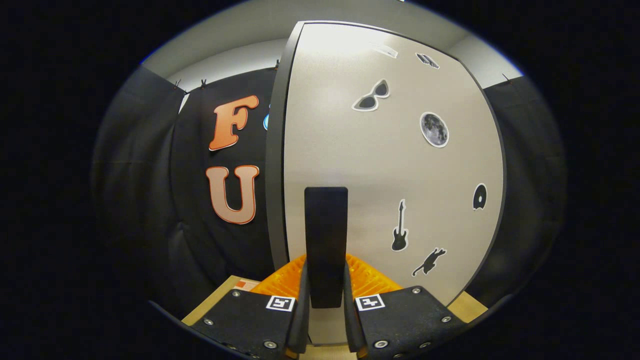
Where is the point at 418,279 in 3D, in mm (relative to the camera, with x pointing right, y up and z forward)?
(125, -142, 158)

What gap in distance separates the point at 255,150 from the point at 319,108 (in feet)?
1.88

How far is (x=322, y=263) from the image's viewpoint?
11.5cm

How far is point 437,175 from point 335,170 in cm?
11.3

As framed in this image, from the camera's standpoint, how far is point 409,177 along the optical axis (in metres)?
0.15

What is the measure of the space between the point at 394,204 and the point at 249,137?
68.9 cm

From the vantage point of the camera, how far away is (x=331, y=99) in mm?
146

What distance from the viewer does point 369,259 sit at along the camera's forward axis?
0.15 m

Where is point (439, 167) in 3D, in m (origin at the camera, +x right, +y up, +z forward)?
(0.127, 0.024, 0.148)

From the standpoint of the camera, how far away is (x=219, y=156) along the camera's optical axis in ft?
2.10

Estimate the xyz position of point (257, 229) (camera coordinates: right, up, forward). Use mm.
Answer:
(-285, -208, 634)

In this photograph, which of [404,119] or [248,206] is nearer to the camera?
[404,119]

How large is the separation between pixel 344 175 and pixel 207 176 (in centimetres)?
75.6

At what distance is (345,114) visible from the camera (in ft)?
0.48

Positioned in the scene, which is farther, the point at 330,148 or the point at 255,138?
the point at 255,138

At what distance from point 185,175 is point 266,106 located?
0.57 metres

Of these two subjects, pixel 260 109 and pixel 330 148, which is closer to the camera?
pixel 330 148

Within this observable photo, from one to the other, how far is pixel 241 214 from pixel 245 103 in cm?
61.6

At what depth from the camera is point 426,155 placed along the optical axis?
0.484 feet

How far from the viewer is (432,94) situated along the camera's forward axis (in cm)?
14.1

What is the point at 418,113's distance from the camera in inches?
5.68
